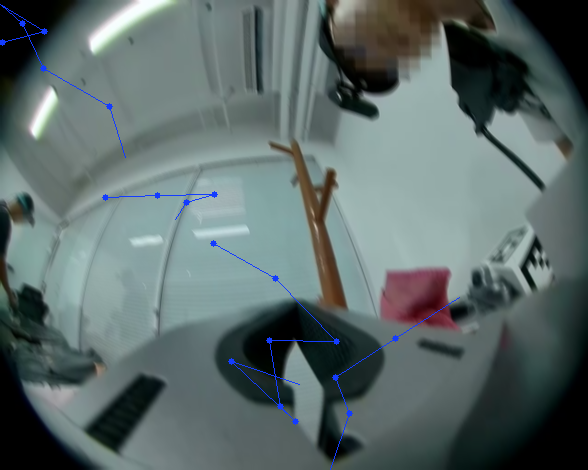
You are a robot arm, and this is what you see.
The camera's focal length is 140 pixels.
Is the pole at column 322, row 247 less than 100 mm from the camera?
No
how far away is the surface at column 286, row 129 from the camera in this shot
1176 mm
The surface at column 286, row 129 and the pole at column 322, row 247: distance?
1437 mm
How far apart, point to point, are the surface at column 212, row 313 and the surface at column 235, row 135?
1656 mm
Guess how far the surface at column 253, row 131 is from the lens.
1322 mm
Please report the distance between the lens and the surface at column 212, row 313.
499 mm
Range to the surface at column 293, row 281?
613 mm
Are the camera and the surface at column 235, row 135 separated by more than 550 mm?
Yes
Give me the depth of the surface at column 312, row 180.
975 mm
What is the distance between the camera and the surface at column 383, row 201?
793 mm
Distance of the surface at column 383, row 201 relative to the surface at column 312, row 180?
510 mm
